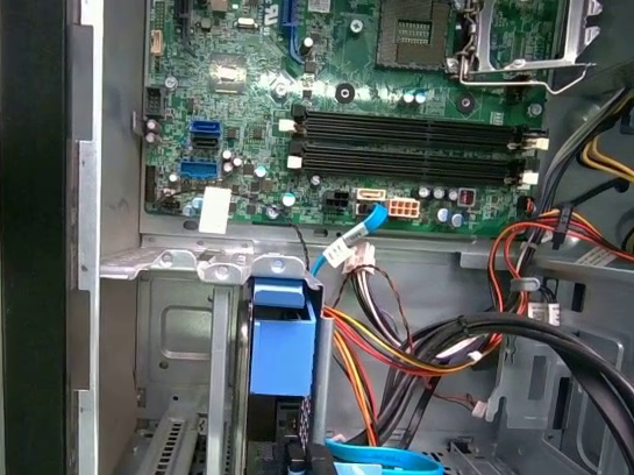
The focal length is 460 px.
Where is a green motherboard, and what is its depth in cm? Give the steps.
Location: (283, 104)
Edge pixels: (146, 100), (541, 122)
Apparent size = √((541 - 146)² + (122 - 100)²) = 396 px
Physical size ≈ 24.5 cm
Distance = focal length × physical size / apparent size = 460 × 24.5 / 396 = 28.5 cm
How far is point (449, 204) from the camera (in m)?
0.292
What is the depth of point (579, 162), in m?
0.273
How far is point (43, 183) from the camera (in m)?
0.132
